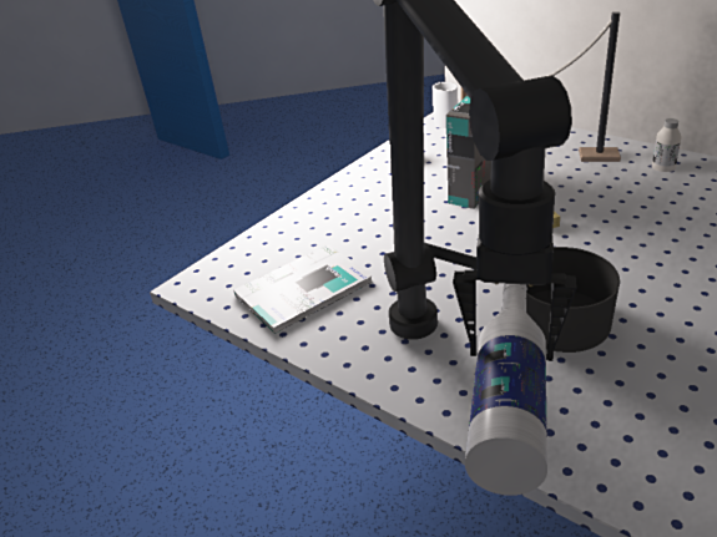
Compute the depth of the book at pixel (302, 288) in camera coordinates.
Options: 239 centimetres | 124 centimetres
124 centimetres
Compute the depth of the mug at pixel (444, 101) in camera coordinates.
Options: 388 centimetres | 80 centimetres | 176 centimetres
176 centimetres
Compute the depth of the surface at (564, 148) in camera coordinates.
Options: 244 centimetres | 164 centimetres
164 centimetres
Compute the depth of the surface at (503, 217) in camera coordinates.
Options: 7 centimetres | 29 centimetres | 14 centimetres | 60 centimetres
60 centimetres
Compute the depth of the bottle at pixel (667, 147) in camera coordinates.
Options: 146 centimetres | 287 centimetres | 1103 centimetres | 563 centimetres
146 centimetres
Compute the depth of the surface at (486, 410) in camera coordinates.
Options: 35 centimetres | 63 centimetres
63 centimetres
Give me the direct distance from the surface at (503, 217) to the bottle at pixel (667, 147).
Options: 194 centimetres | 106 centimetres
106 centimetres
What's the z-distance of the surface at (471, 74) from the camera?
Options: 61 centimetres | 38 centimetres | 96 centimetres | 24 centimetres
61 centimetres
